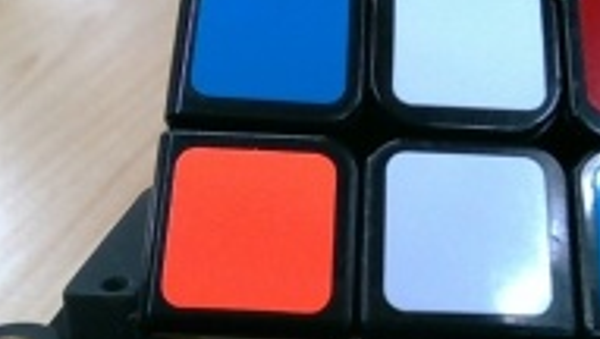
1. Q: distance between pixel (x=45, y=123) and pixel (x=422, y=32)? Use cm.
25.4 cm
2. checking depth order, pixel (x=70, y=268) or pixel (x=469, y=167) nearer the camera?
pixel (x=469, y=167)
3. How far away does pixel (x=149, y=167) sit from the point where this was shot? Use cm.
26.0 cm
